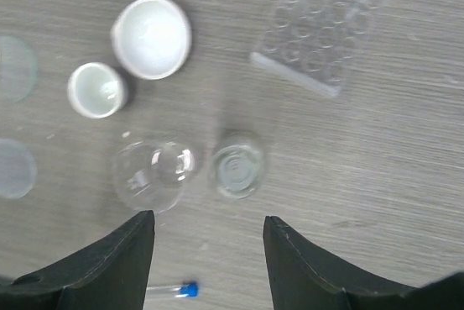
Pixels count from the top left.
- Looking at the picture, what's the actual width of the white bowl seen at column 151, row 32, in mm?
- A gripper closing on the white bowl seen at column 151, row 32 needs an opening of about 67 mm.
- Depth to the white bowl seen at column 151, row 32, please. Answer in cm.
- The camera is separated from the white bowl seen at column 151, row 32 by 28.2 cm.
